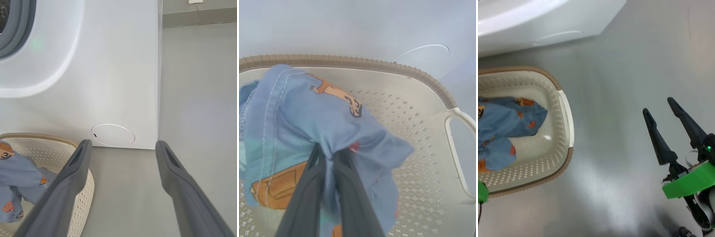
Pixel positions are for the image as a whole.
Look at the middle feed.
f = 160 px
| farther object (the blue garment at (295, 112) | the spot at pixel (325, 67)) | spot at pixel (325, 67) |
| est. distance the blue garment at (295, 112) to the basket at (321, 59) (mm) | 106 |
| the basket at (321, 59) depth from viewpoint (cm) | 17 |
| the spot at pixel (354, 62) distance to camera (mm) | 187 |
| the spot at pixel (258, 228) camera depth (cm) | 20 |
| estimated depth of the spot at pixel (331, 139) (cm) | 8 |
